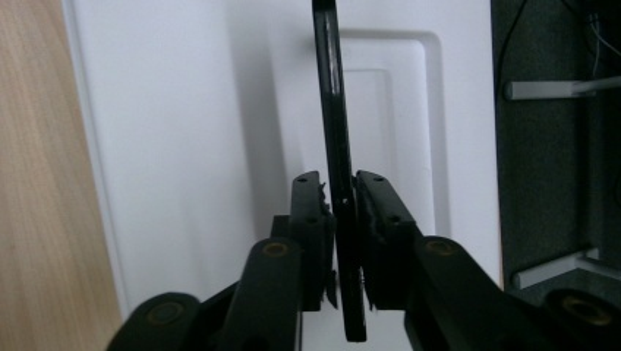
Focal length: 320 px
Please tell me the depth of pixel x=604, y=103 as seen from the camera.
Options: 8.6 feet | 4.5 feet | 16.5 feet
4.5 feet
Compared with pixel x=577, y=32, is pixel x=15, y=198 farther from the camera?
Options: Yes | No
No
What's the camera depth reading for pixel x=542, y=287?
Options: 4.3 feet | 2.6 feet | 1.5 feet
4.3 feet
